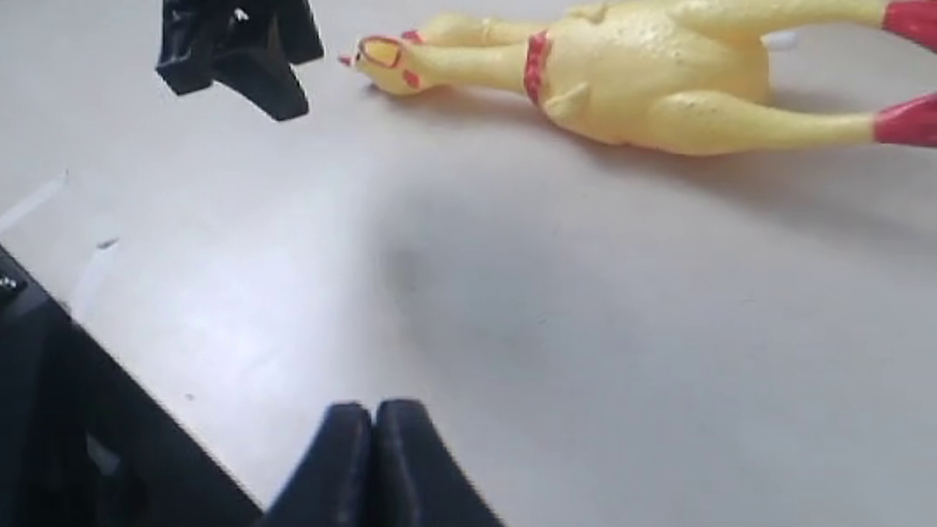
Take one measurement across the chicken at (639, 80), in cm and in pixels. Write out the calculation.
Physical span ≈ 7.8 cm
Edges: (639, 0), (639, 146)
Span in pixels = 146 − 0 = 146 px
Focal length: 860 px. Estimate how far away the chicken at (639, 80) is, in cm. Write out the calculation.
Depth = focal length × physical span ÷ span in pixels = 860 × 7.8 ÷ 146 = 45.9 cm
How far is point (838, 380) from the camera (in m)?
0.374
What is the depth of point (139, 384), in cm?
49.0
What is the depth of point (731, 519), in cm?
34.8
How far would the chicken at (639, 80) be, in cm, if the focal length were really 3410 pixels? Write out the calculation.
Depth = focal length × physical span ÷ span in pixels = 3410 × 7.8 ÷ 146 = 182.2 cm
